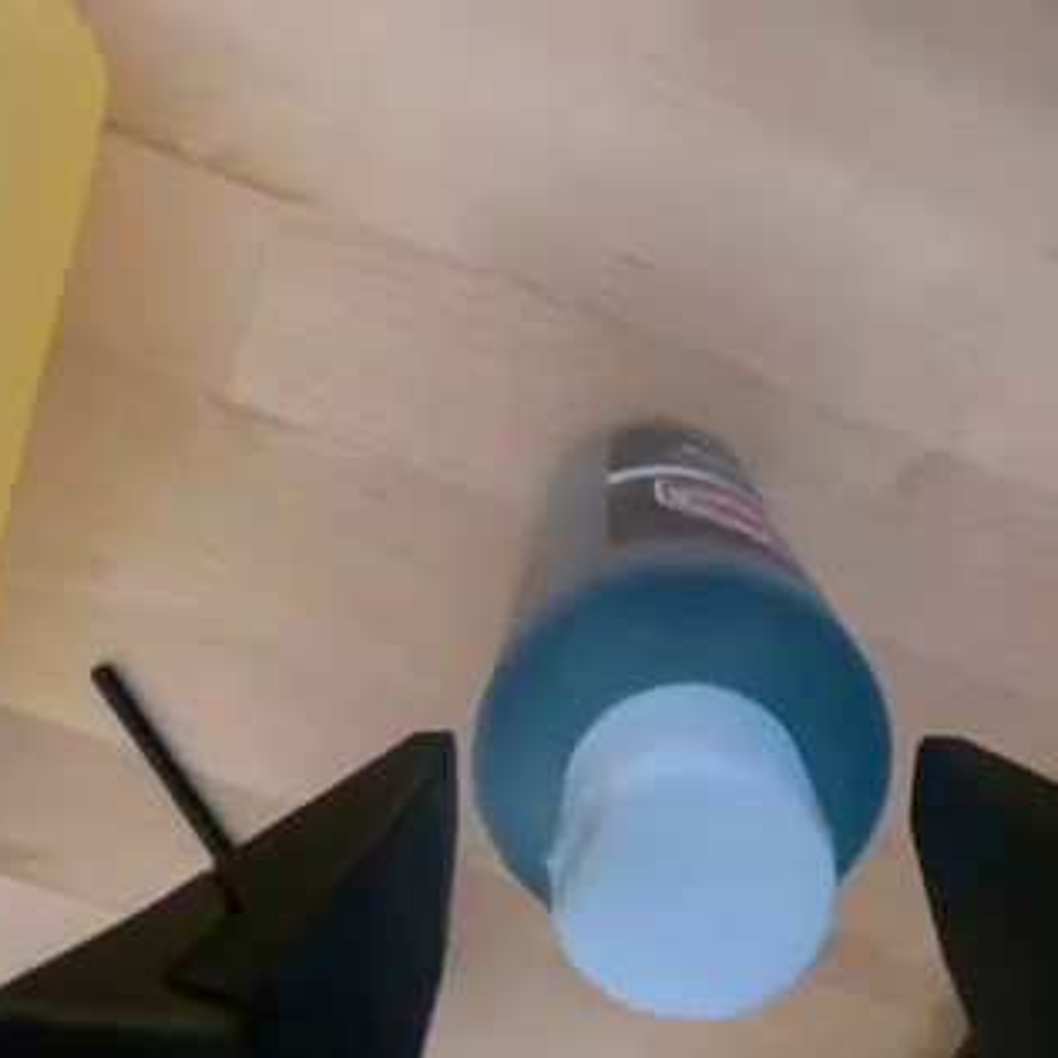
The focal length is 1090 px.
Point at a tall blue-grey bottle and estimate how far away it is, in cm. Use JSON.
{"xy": [680, 727], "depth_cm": 10.5}
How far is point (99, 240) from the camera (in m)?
0.241
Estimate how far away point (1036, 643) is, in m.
0.264
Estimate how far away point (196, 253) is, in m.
0.242
